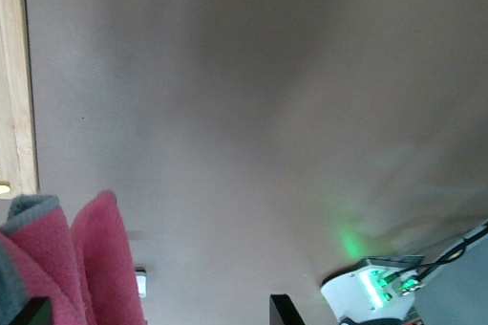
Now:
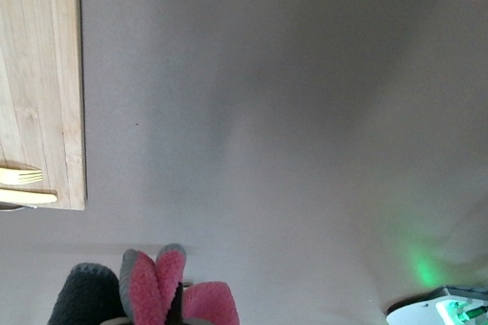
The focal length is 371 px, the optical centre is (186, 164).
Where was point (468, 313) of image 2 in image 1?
[385, 278]
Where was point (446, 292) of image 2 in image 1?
[368, 263]
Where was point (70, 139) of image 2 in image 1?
[20, 132]
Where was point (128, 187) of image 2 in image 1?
[78, 177]
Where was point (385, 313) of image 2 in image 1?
[319, 285]
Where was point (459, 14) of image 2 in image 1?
[346, 24]
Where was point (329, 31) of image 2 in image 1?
[244, 35]
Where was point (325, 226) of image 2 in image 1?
[258, 206]
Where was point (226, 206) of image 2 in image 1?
[169, 192]
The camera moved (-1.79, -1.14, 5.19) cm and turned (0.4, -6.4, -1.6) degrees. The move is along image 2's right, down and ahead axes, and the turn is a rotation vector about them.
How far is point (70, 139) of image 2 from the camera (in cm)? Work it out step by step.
Match in image 1: (20, 132)
Lens distortion: small
Corrected for the turn = (20, 132) rotated by (-0.4, 6.4, 1.6) degrees = (69, 132)
Disparity in y = 132 - 139 = -7 px, too small to triangulate
Depth ≈ 38.7 cm
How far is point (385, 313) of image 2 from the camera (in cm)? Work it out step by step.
Match in image 1: (319, 285)
Lens distortion: small
Corrected for the turn = (319, 285) rotated by (-0.4, 6.4, 1.6) degrees = (365, 298)
Disparity in x = 365 - 385 = -20 px
Pixels from centre = 365 - 186 = 179 px
Depth = (focal length × move right - pixels from centre × move ahead) / disparity = (371 × (-1.79) - 179 × 5.19) / (-20) = (-664.09 - 929.01) / (-20) = -1593.1 / (-20) = 79.7 cm
